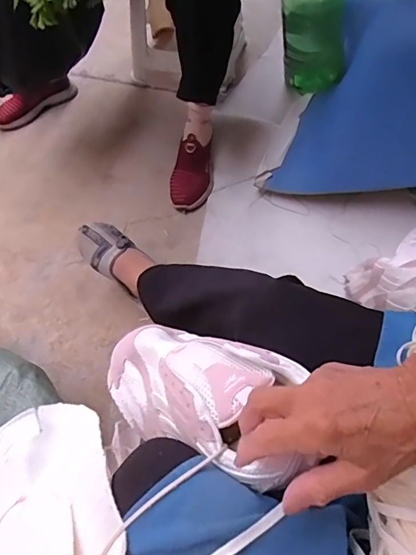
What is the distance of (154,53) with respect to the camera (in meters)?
1.172

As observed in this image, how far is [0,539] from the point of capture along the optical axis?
15.70 inches

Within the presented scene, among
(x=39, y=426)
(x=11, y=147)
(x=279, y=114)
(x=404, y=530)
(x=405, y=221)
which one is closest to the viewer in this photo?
(x=404, y=530)

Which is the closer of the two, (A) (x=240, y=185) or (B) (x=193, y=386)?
(B) (x=193, y=386)

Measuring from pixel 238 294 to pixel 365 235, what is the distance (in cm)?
54.0

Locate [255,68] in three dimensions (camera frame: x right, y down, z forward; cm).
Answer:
(14.7, -64.6, 132.2)

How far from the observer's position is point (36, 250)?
98.3 cm

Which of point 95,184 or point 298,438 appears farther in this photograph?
point 95,184

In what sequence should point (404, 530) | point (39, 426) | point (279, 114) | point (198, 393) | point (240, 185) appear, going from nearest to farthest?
1. point (404, 530)
2. point (198, 393)
3. point (39, 426)
4. point (240, 185)
5. point (279, 114)

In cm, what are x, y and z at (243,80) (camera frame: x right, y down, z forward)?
(11.1, -60.5, 131.8)

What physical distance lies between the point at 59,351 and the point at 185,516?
55.7cm

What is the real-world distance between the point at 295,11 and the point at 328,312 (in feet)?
3.009

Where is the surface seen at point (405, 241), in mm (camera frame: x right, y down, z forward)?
(418, -78, 916)

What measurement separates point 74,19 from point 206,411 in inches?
34.73

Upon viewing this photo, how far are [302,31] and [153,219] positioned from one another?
631 mm

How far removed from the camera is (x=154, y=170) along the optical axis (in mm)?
1061

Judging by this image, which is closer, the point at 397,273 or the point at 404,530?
the point at 404,530

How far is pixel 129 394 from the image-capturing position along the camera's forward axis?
0.503 meters

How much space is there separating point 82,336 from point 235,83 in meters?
0.882

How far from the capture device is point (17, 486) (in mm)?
428

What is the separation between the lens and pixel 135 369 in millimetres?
494

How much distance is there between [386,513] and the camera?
1.112 ft

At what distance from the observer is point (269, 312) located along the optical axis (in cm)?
45.1
